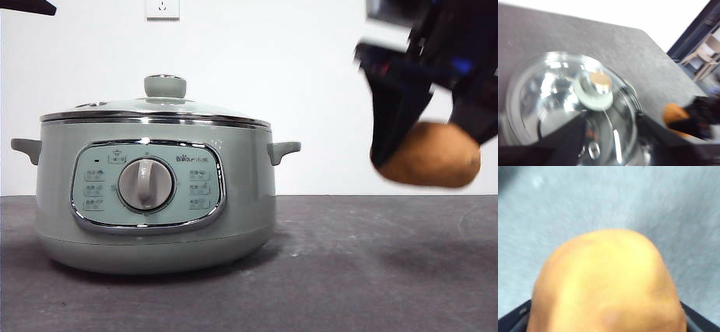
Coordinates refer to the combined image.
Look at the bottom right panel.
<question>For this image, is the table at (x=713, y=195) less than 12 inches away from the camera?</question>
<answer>Yes.</answer>
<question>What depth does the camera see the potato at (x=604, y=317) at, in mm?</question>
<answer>Approximately 84 millimeters.</answer>
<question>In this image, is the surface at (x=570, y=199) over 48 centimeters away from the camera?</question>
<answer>No.</answer>
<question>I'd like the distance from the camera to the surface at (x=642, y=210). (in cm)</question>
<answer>It's roughly 23.1 centimeters from the lens.</answer>
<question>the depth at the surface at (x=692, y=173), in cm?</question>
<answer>I'd say 23.0 centimeters.</answer>
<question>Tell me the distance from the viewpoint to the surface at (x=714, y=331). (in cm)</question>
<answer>Approximately 10.8 centimeters.</answer>
